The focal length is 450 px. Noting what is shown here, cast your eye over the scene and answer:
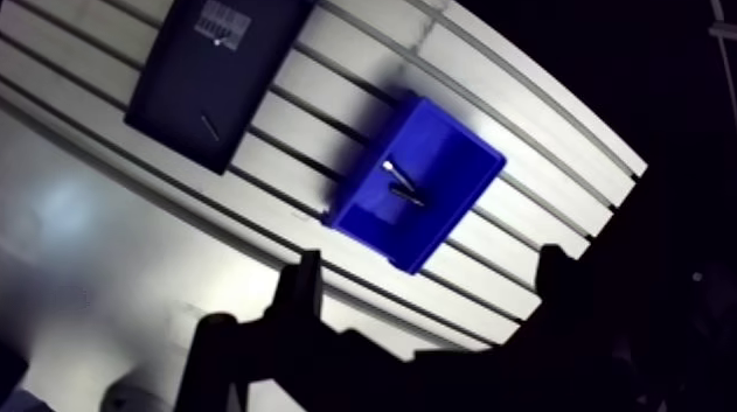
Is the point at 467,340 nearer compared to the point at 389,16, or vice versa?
the point at 389,16

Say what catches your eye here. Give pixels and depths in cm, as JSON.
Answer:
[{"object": "blue plastic bin", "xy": [368, 222], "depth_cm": 48.9}]

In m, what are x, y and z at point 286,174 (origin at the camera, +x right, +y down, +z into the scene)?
(-0.088, -0.034, 0.478)

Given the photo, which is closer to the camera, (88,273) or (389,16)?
(389,16)

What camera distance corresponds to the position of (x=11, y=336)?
549 mm

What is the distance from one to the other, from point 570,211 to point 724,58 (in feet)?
5.232

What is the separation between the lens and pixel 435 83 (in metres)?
0.444

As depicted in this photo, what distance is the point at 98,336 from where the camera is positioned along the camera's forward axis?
54.9 cm

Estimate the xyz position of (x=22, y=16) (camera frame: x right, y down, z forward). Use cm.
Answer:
(-40.5, -22.5, 37.6)

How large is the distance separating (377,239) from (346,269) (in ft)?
0.223

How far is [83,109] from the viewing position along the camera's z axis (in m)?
0.432

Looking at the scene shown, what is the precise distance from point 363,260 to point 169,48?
0.323 m

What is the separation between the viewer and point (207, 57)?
1.359ft

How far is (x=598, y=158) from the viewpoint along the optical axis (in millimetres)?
485

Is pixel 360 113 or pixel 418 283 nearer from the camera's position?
pixel 360 113

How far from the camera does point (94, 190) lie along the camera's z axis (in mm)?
461

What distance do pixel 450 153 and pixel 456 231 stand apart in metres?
0.096

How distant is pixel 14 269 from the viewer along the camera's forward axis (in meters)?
0.498
